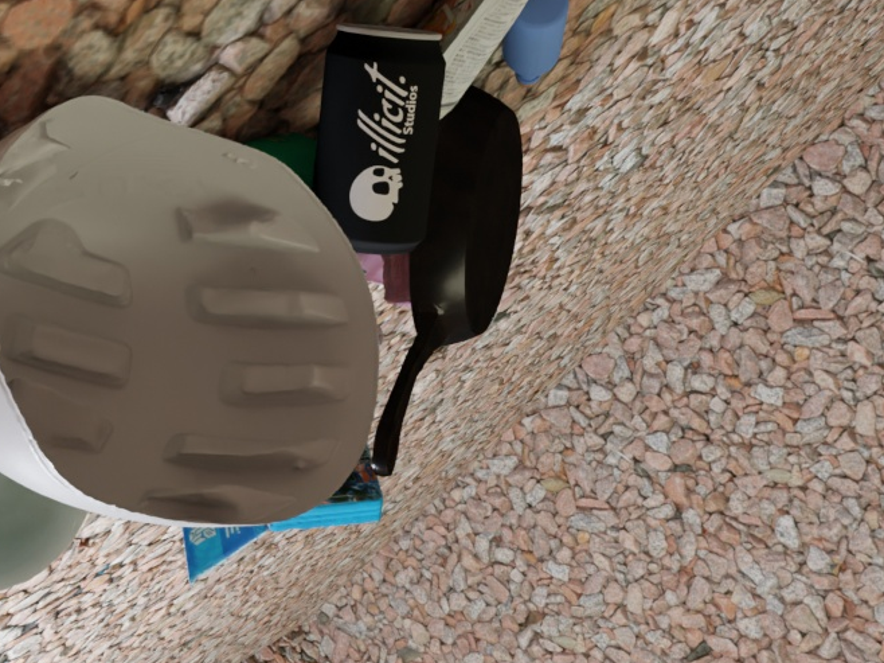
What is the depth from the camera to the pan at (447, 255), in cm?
102.1
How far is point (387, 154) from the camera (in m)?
0.787
